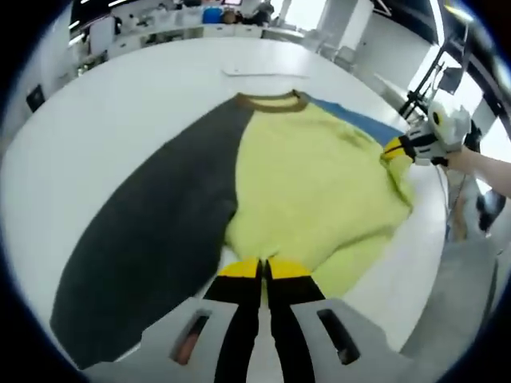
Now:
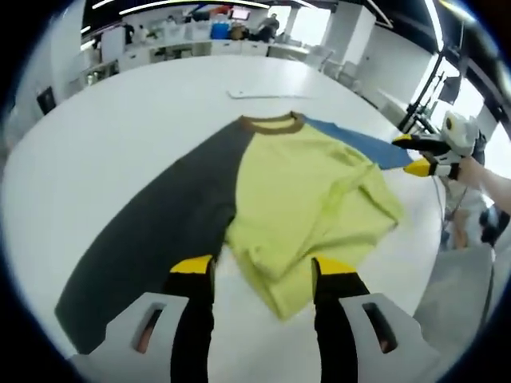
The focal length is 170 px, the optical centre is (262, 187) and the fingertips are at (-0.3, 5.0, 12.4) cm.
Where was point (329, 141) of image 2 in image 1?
[336, 122]
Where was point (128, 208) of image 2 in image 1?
[115, 197]
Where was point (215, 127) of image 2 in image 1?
[209, 105]
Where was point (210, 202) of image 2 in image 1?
[207, 189]
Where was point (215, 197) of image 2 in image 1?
[213, 184]
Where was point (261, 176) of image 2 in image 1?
[265, 159]
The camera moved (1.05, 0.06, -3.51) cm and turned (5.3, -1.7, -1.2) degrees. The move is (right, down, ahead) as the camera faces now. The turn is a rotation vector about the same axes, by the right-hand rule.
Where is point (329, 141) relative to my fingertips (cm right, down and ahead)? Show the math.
In image 1: (336, 122)
Lens distortion: too large to triangulate
Depth by eye: about 30.9 cm
Right of the camera: about 13.3 cm
Down from the camera: about -9.0 cm
Offset = (right, down, depth) - fingertips = (13.3, -9.0, 30.9) - (-0.3, 5.0, 12.4) = (13.6, -14.0, 18.5) cm
Between the fingers? no
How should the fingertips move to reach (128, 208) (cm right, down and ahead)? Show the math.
In image 1: (115, 197)
Lens distortion: too large to triangulate
Depth by eye: about 15.7 cm
Right of the camera: about -16.3 cm
Down from the camera: about 2.6 cm
Offset = (right, down, depth) - fingertips = (-16.3, 2.6, 15.7) - (-0.3, 5.0, 12.4) = (-16.0, -2.4, 3.3) cm
Between the fingers? no
